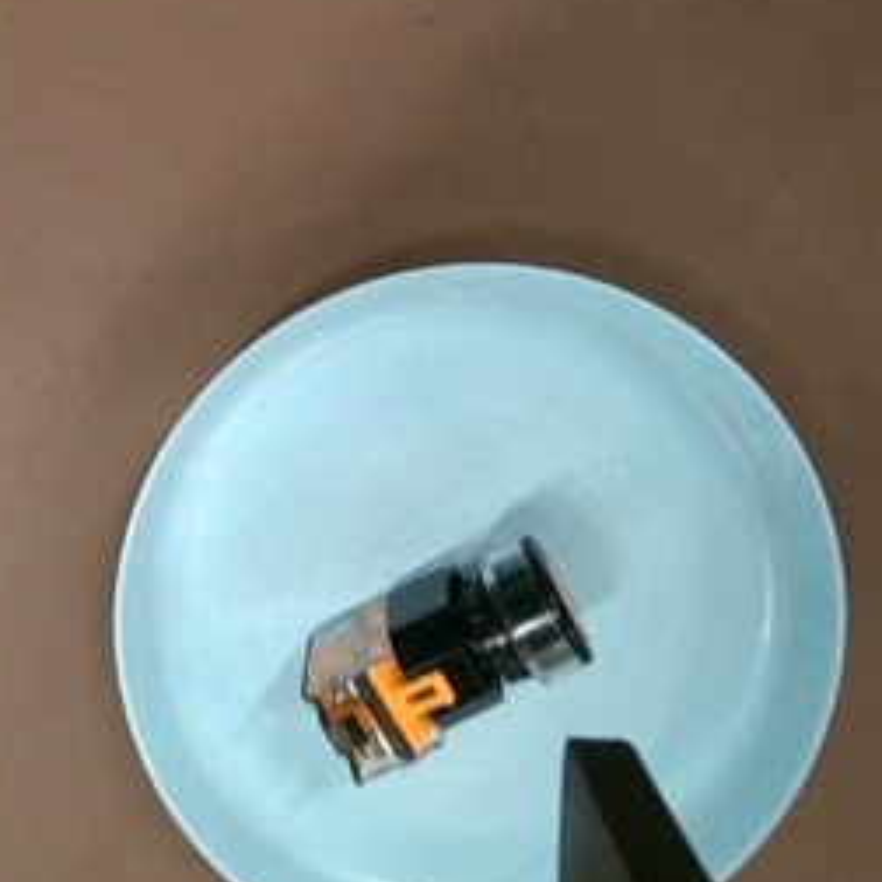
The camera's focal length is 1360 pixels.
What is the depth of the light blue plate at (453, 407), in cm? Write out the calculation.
Real size ≈ 18.5 cm
Edges: (154, 781), (800, 445)
Apparent size = √((800 − 154)² + (781 − 445)²) = 728 px
Depth = focal length × real size ÷ apparent size = 1360 × 18.5 ÷ 728 = 34.6 cm
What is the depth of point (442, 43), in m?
0.347
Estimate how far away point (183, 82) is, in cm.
34.9
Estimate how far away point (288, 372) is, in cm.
34.6
